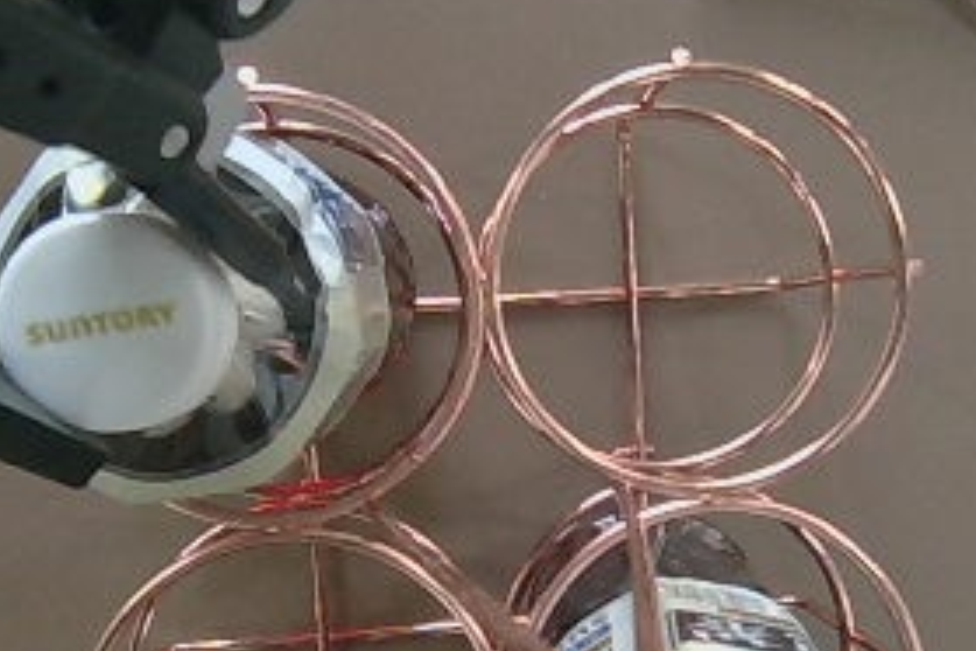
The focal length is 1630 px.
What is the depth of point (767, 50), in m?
0.437
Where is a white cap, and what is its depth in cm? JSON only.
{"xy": [113, 313], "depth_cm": 23.4}
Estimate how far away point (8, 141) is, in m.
0.420
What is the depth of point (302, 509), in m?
0.399
